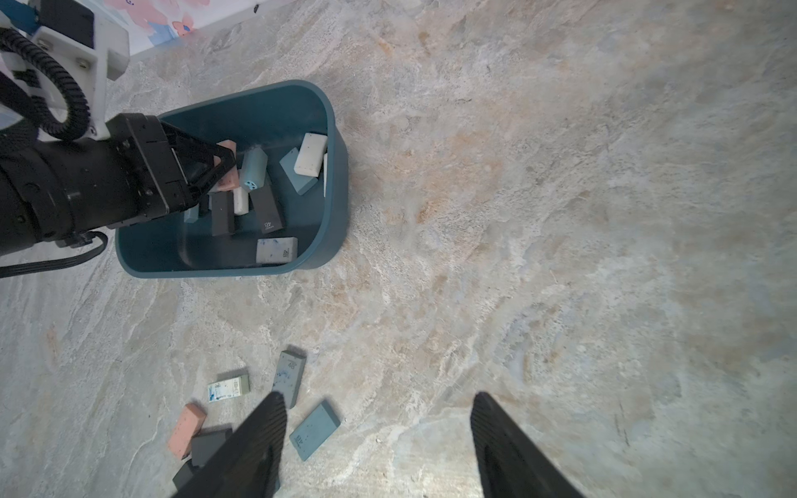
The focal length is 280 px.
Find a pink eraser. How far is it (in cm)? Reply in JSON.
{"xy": [192, 416], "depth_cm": 29.1}
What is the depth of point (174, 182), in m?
0.207
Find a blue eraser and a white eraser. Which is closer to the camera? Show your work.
Blue eraser: pixel (322, 422), depth ≈ 25.1 cm
White eraser: pixel (314, 144), depth ≈ 29.2 cm
Comparison: 25.1 < 29.2
Answer: blue eraser
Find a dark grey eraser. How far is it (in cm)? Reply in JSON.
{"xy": [222, 210], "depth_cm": 30.4}
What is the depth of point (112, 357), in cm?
35.0
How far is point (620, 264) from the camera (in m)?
0.214
